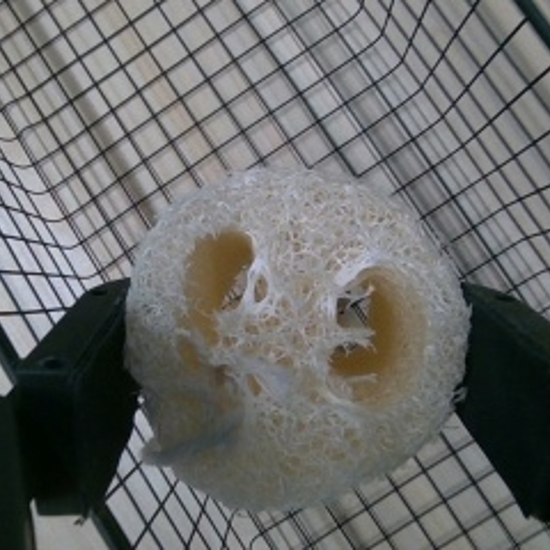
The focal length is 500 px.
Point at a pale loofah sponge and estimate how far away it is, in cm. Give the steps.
Position in the image: (301, 390)
Opposite edges: (129, 339), (466, 339)
Apparent span = 466 − 129 = 337 px
Physical span ≈ 5.7 cm
Distance = focal length × physical span / apparent span = 500 × 5.7 / 337 = 8.5 cm
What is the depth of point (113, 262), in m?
0.197
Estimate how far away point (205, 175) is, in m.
0.195
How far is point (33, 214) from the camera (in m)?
0.200
